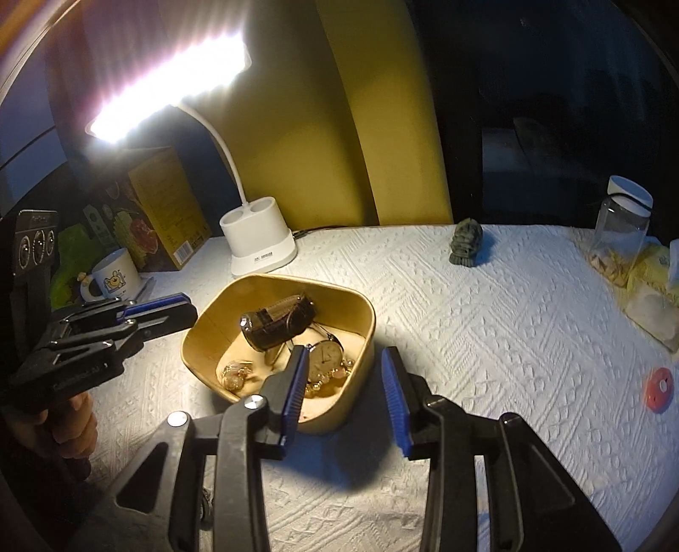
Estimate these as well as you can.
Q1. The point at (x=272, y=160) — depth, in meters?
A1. 0.339 m

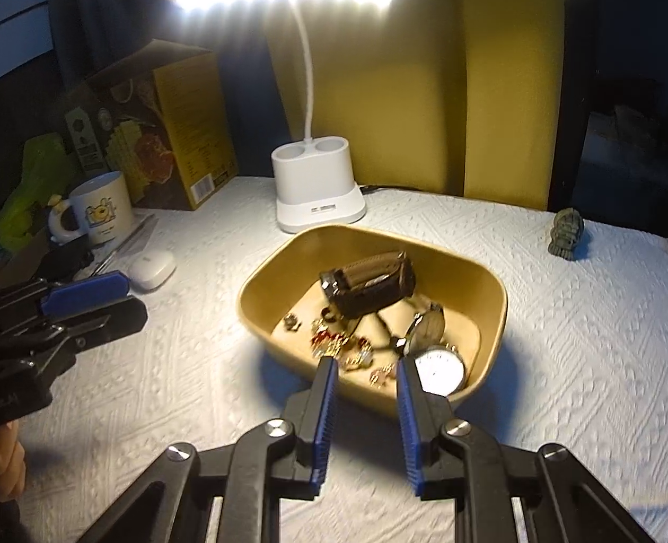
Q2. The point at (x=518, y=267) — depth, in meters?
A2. 0.272 m

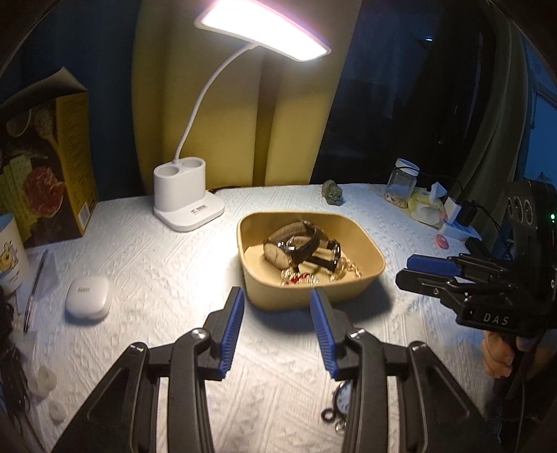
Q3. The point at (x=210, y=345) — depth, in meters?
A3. 0.073 m

